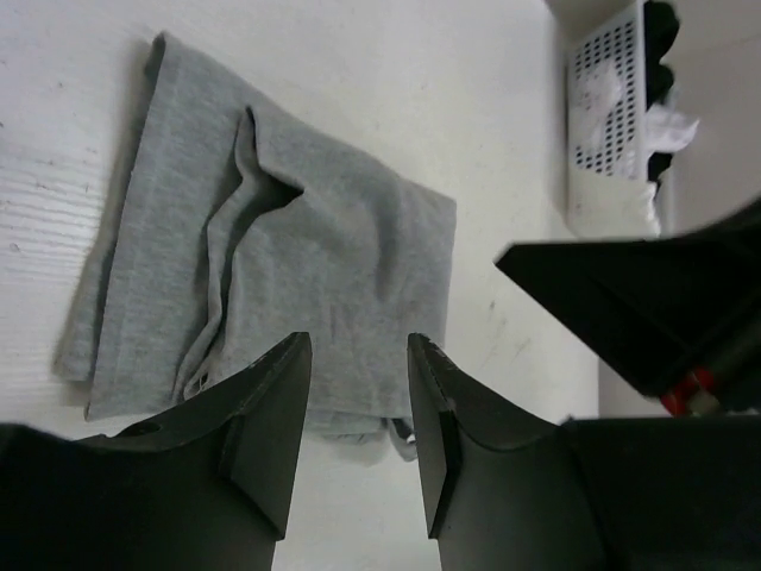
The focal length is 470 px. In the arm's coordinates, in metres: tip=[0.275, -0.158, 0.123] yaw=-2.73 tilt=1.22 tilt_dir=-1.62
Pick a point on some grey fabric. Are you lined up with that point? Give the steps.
Grey fabric: pixel (265, 231)
Going straight down, the gripper lands at: (203, 345)
Error right in the picture ≈ 0.021 m
Error up in the picture ≈ 0.054 m
Picture right, in the arm's axes = (cos(yaw), sin(yaw)) = (cos(-2.73), sin(-2.73)) = (-0.916, -0.400)
Picture up, in the arm's axes = (-sin(yaw), cos(yaw)) = (0.400, -0.916)
Move = error right × picture right + error up × picture up = 0.021 × (-0.916, -0.400) + 0.054 × (0.400, -0.916) = (0.002, -0.058) m
New position = tip + move = (0.275, -0.158) + (0.002, -0.058) = (0.277, -0.216) m
Distance to move = √(0.002² + (-0.058)²) = 0.058 m
Lined up (within 0.02 m)? 0.058 ≥ 0.02, so no
